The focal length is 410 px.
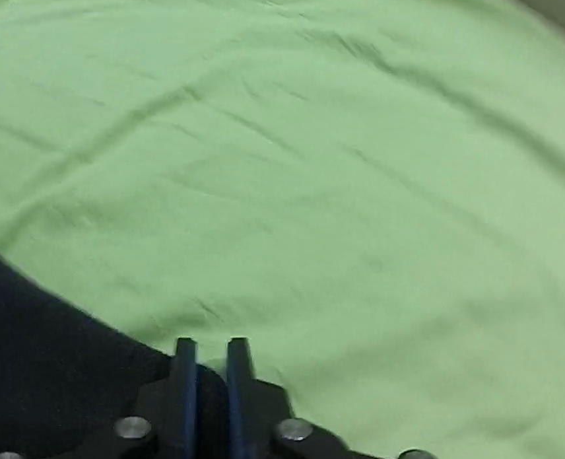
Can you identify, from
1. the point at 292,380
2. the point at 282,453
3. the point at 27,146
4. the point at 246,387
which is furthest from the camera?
the point at 27,146

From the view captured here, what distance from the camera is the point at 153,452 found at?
0.225 ft

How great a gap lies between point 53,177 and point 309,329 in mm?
131

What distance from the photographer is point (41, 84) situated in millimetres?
189

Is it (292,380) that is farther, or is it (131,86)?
(131,86)

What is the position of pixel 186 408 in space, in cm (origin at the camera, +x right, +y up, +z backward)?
(-2.0, -3.9, -8.2)

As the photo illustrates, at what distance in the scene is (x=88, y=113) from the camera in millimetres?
177

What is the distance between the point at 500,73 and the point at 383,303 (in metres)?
0.159

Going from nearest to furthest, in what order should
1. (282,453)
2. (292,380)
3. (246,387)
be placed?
(282,453) → (246,387) → (292,380)

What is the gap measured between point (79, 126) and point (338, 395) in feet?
0.537

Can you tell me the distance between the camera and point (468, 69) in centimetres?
19.6

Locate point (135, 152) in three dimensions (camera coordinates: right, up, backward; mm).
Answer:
(-63, 34, -168)

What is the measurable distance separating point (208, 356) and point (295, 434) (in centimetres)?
5.8

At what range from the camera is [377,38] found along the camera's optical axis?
0.202 metres

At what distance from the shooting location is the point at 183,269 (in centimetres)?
14.4

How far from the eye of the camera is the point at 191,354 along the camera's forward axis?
4.09 inches

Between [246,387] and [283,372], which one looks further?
[283,372]

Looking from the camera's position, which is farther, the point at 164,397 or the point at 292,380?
the point at 292,380

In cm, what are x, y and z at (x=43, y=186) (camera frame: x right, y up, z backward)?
(-10.8, 2.1, -16.2)

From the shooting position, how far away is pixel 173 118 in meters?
0.177

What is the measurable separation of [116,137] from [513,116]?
197 millimetres

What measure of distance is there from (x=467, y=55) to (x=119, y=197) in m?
0.202

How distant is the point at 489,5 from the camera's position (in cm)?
23.7
